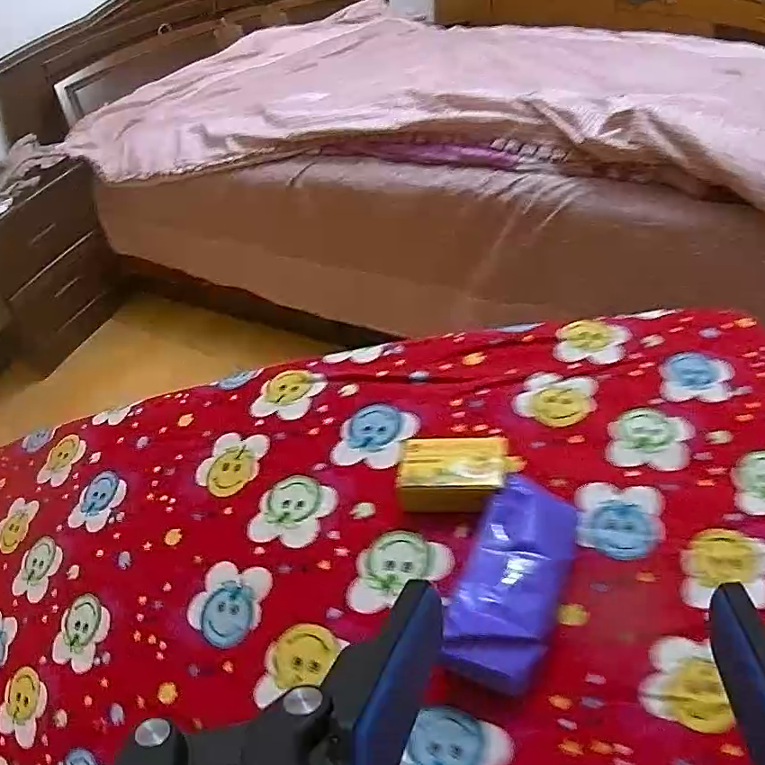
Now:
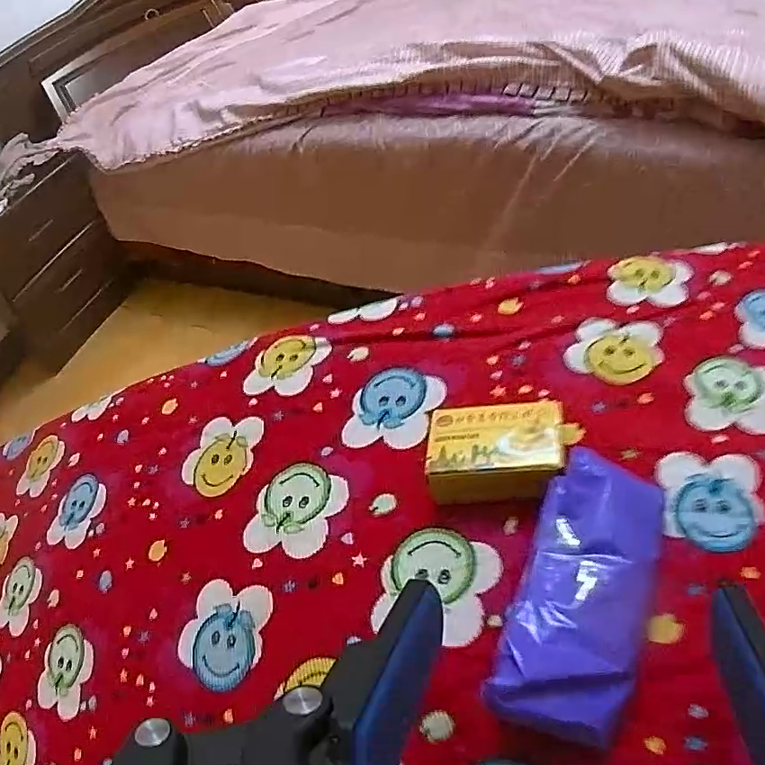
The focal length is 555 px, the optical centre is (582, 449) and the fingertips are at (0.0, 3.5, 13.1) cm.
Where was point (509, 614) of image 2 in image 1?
[454, 594]
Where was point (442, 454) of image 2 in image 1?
[411, 473]
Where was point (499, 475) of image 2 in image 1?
[453, 491]
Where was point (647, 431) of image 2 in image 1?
[574, 465]
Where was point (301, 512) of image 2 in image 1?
[297, 513]
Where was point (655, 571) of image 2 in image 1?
[569, 571]
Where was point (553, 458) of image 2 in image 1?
[496, 481]
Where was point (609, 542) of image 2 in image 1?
[532, 543]
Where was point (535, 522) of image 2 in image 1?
[477, 528]
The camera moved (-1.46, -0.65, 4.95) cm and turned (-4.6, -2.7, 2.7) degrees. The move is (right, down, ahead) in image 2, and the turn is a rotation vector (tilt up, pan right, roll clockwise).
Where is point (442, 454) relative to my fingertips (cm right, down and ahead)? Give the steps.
In image 1: (411, 473)
Lens distortion: small
Corrected for the turn = (411, 473) rotated by (4.6, 2.7, -2.7) degrees = (440, 436)
Parallax in y = 436 - 454 = -18 px
Pixels from centre = 436 - 449 = -13 px
Depth = (focal length * move down - pixels from centre * move ahead) / parallax = (555 * (-0.65) - (-13) * 4.95) / (-18) = (-360.75 - (-64.35)) / (-18) = -296.4 / (-18) = 16.5 cm
Right of the camera = (x - centre x) * depth / focal length = (442 - 582) * 16.5 / 555 = -4.2 cm
Down from the camera = (y - centre y) * depth / focal length = (454 - 449) * 16.5 / 555 = 0.1 cm
Offset = (right, down, depth) - fingertips = (-4.2, 0.1, 16.5) - (0.0, 3.5, 13.1) = (-4.2, -3.4, 3.4) cm
Is that point where the fingertips would close? no
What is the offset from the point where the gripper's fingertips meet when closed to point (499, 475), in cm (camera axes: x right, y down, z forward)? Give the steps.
In image 1: (453, 491)
Lens distortion: small
Corrected for the turn = (453, 491) rotated by (4.6, 2.7, -2.7) degrees = (482, 452)
Parallax in y = 452 - 475 = -23 px
Pixels from centre = 452 - 449 = 3 px
Depth = (focal length * move down - pixels from centre * move ahead) / parallax = (555 * (-0.65) - 3 * 4.95) / (-23) = (-360.75 - 14.85) / (-23) = -375.6 / (-23) = 16.3 cm
Right of the camera = (x - centre x) * depth / focal length = (499 - 582) * 16.3 / 555 = -2.4 cm
Down from the camera = (y - centre y) * depth / focal length = (475 - 449) * 16.3 / 555 = 0.8 cm
Offset = (right, down, depth) - fingertips = (-2.4, 0.8, 16.3) - (0.0, 3.5, 13.1) = (-2.4, -2.7, 3.2) cm
Is that point where the fingertips would close? no
